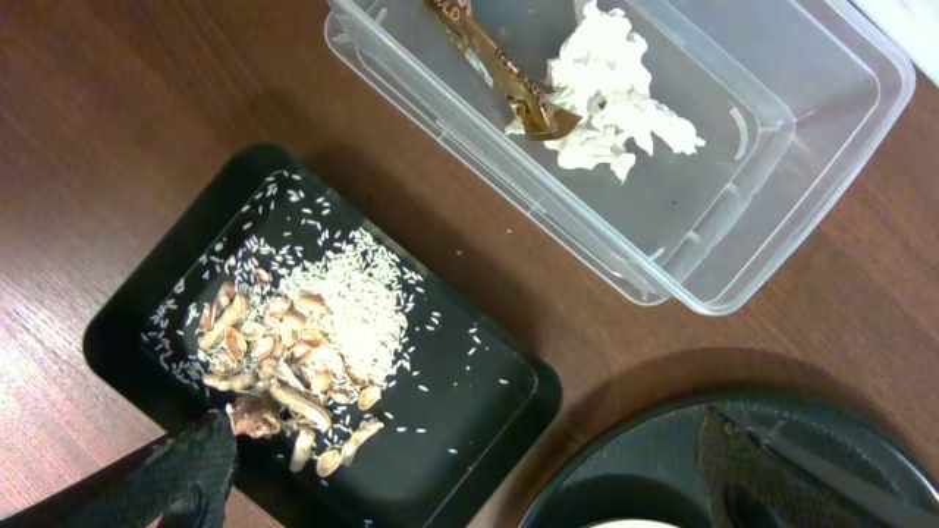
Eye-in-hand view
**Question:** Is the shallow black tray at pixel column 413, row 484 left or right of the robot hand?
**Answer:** left

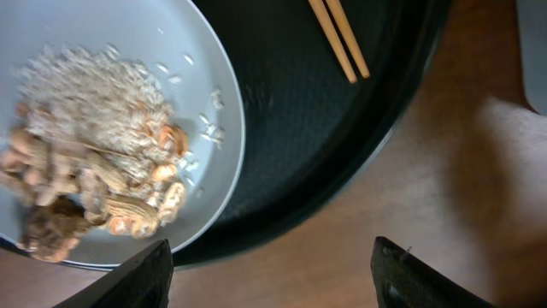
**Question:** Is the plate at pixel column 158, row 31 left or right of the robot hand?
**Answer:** left

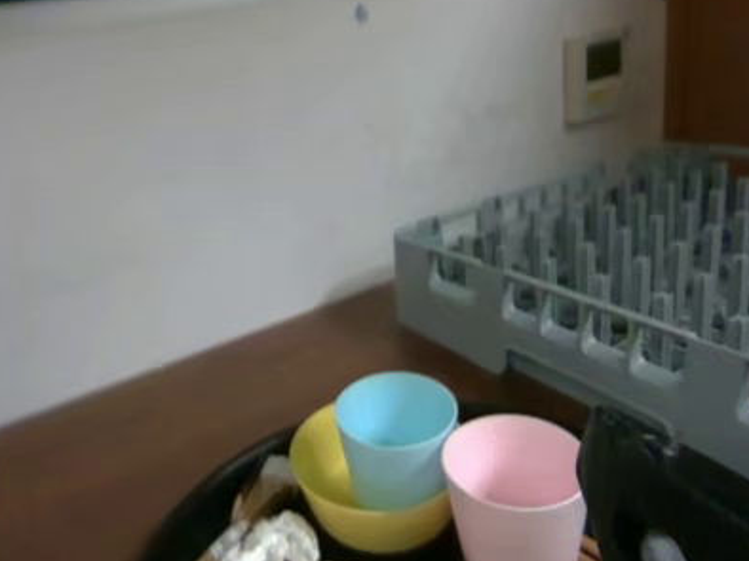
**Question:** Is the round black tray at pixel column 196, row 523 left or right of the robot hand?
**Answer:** left

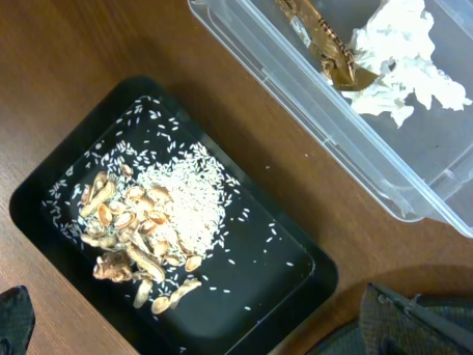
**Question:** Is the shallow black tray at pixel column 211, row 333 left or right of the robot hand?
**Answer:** right

